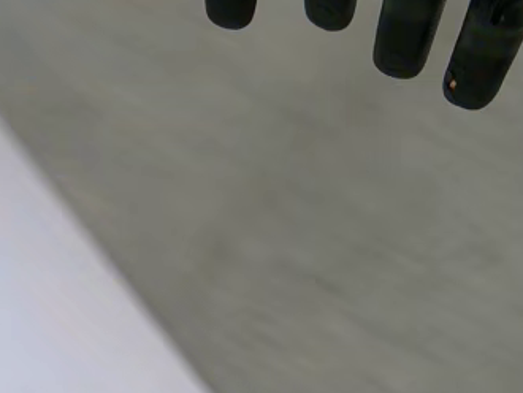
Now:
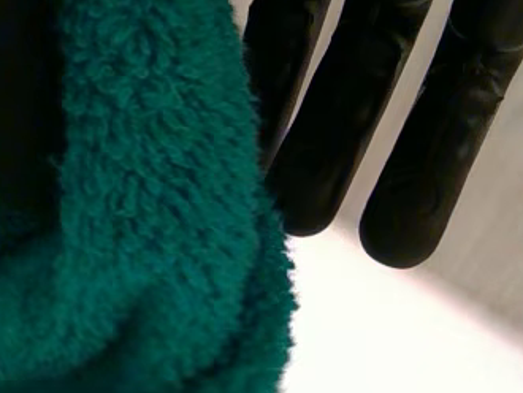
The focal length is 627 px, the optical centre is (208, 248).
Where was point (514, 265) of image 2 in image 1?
out of view
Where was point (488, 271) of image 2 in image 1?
out of view
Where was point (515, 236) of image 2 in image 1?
out of view
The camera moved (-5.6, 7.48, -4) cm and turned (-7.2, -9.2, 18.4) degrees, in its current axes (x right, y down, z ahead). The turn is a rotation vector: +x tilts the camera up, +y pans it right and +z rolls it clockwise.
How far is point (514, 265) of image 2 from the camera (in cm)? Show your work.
In image 1: out of view, so can't triangulate
Depth by eye ≈ 62.2 cm
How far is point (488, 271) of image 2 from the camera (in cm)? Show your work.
In image 1: out of view, so can't triangulate
Depth by eye ≈ 63.6 cm
